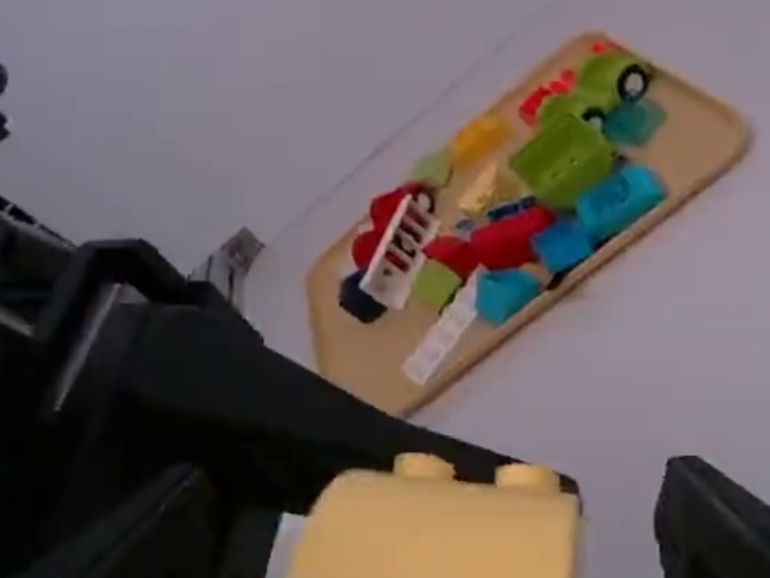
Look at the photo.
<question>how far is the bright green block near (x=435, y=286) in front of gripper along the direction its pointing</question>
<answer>388 mm</answer>
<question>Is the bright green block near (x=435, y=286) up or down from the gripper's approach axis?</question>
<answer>down</answer>
